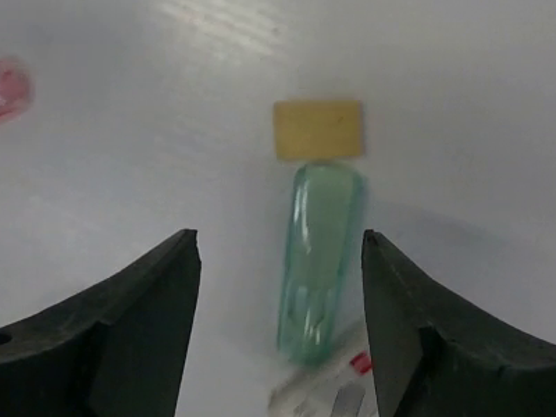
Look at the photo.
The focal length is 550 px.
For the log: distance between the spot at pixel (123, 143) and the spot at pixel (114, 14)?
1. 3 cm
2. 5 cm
2. 5 cm
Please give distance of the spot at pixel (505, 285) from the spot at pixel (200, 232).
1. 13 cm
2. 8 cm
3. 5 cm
1. 13 cm
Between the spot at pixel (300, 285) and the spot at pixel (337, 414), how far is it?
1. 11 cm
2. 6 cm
2. 6 cm
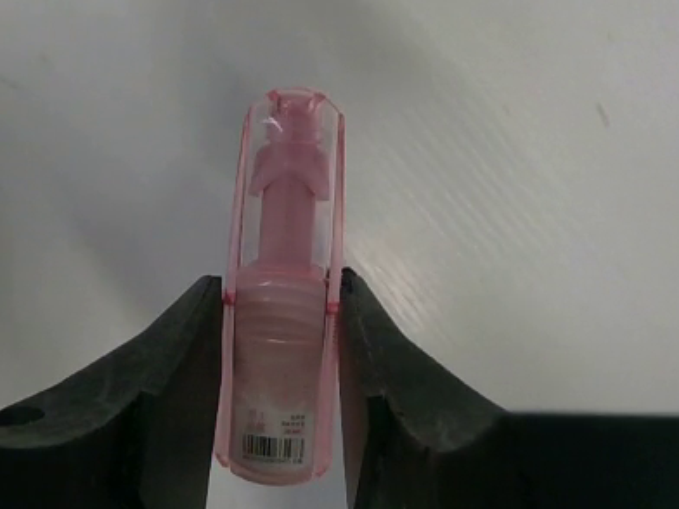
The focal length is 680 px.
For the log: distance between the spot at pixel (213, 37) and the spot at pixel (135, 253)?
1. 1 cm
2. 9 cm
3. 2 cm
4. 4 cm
2. 9 cm
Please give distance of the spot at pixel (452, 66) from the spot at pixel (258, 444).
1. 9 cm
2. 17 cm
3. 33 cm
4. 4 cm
2. 17 cm
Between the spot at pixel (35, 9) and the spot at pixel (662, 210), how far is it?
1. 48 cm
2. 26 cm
2. 26 cm
